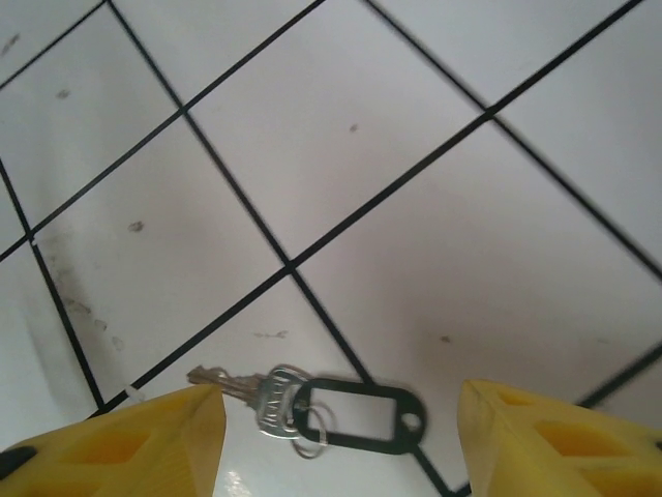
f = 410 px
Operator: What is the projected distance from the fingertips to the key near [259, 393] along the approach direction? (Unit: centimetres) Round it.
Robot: 5cm.
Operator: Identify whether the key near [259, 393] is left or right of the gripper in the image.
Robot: Left.
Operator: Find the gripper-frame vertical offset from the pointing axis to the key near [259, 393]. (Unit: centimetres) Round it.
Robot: 5cm down.
